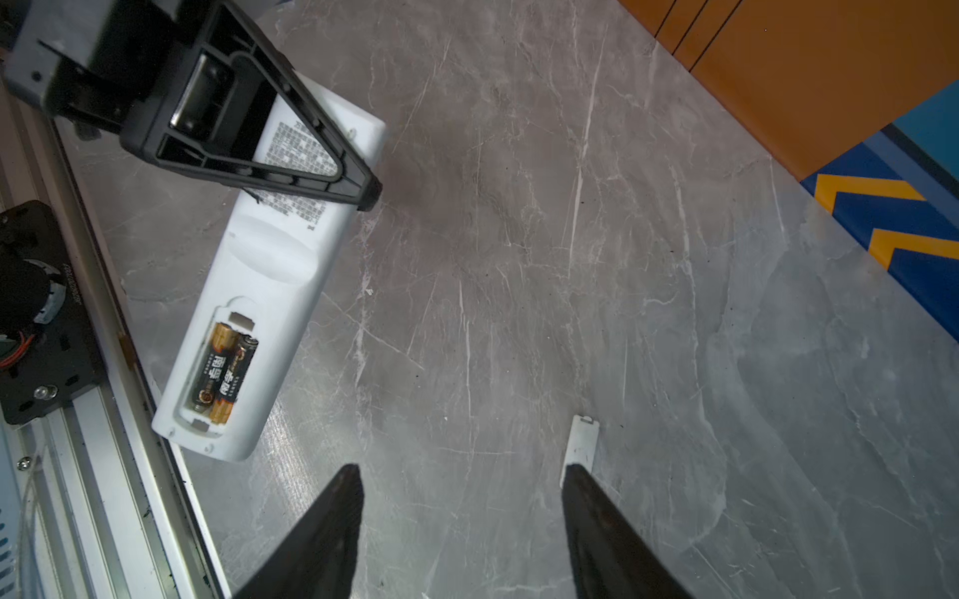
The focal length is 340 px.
Measure the gap from the fingertips to the battery near column 247, row 344. [centimetres] Reply in plain English.

Straight-line range from the fingertips to the battery near column 247, row 344: 12.9 cm.

